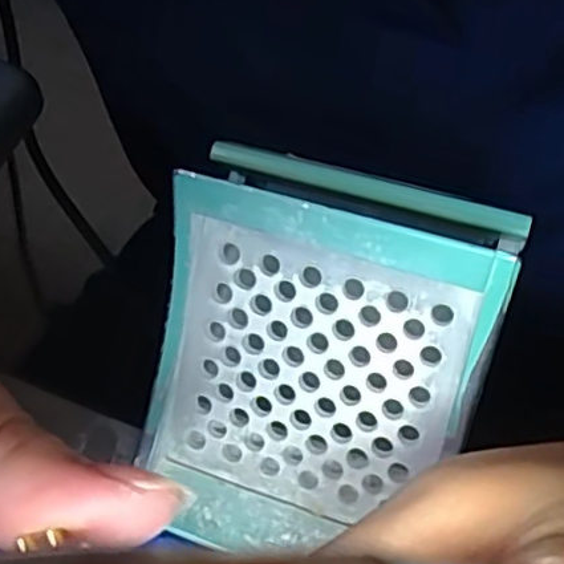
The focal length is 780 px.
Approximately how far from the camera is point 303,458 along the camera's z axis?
189 millimetres

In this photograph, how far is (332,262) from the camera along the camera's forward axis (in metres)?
0.172

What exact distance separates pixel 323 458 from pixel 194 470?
0.034m

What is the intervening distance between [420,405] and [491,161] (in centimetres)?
10.9

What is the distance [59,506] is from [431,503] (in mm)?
56

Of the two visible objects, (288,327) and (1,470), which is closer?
(1,470)

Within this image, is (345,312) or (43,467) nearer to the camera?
(43,467)

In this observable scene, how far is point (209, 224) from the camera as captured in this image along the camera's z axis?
0.179 metres

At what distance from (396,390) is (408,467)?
1.9 centimetres

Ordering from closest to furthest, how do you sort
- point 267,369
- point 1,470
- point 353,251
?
1. point 1,470
2. point 353,251
3. point 267,369

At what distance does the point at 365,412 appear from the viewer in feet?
0.593

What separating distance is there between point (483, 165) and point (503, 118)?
1.6cm

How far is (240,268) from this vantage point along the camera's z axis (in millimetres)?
180

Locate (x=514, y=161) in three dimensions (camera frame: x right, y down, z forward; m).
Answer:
(0.074, -0.038, 0.247)

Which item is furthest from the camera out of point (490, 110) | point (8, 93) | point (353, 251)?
point (8, 93)

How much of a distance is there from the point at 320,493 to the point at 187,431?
0.036 metres

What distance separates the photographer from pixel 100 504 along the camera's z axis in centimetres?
11.1

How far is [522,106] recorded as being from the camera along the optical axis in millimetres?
243

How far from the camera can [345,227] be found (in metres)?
0.159

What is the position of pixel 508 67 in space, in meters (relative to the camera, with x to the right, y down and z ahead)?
(0.072, -0.068, 0.244)

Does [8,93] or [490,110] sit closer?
[490,110]

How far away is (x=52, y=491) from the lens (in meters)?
0.111

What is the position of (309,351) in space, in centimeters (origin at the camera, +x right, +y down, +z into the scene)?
(0.6, 1.6, 18.1)
